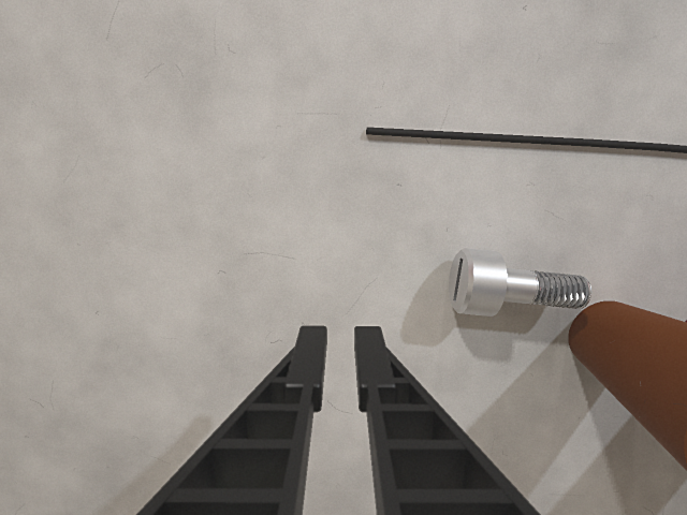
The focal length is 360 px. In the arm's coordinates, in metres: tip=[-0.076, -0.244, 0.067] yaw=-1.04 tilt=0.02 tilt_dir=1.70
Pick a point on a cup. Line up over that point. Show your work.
Cup: pixel (639, 366)
Spot straight below the gripper: (344, 274)
Gap right in the picture ~ 0.142 m
Gap up in the picture ~ -0.027 m
Picture right, in the arm's axes = (cos(yaw), sin(yaw)) = (cos(-1.04), sin(-1.04)) = (0.506, -0.862)
Picture up, in the arm's axes = (-sin(yaw), cos(yaw)) = (0.862, 0.506)
Move = gap right * picture right + gap up * picture up = 0.142 * (0.506, -0.862) + (-0.027) * (0.862, 0.506) = (0.049, -0.136) m
Target = tip + move = (-0.076, -0.244) + (0.049, -0.136) = (-0.027, -0.380) m
Length of the move = sqrt(0.049**2 + (-0.136)**2) = 0.145 m
Lined up to begin with (within 0.02 m)? 0.145 >= 0.02, so no
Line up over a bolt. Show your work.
Bolt: pixel (487, 284)
Spot straight below the gripper: (344, 274)
Gap right in the picture ~ 0.076 m
Gap up in the picture ~ 0.005 m (measured in the arm's xy plane; from this camera angle, the point appears below the landing spot)
Picture right, in the arm's axes = (cos(yaw), sin(yaw)) = (cos(-1.04), sin(-1.04)) = (0.506, -0.862)
Picture up, in the arm's axes = (-sin(yaw), cos(yaw)) = (0.862, 0.506)
Move = gap right * picture right + gap up * picture up = 0.076 * (0.506, -0.862) + 0.005 * (0.862, 0.506) = (0.043, -0.063) m
Target = tip + move = (-0.076, -0.244) + (0.043, -0.063) = (-0.033, -0.307) m
Length of the move = sqrt(0.043**2 + (-0.063)**2) = 0.076 m
Lined up to begin with (within 0.02 m)? 0.076 >= 0.02, so no
